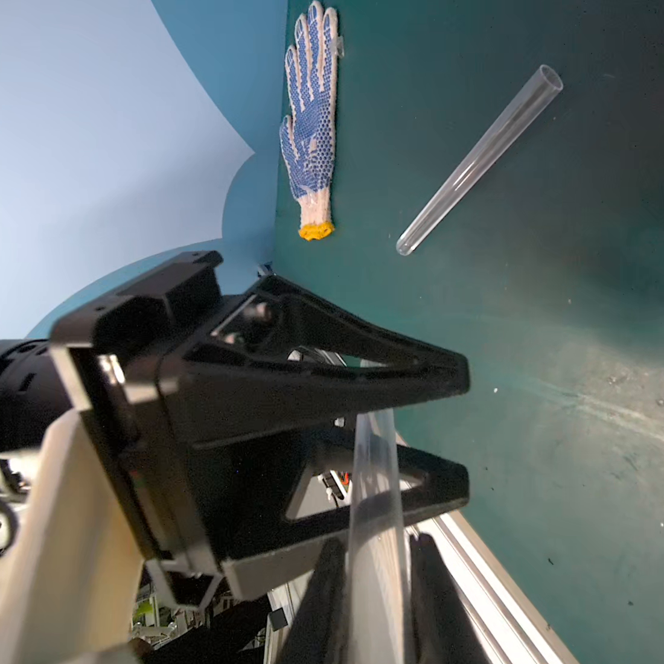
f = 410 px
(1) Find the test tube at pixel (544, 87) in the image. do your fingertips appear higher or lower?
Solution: Lower.
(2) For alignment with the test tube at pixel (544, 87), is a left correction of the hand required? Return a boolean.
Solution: False
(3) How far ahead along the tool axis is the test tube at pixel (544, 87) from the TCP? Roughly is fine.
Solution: Approx. 7in.
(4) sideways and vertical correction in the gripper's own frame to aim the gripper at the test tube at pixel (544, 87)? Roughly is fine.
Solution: 3in to the right, then 4in up.
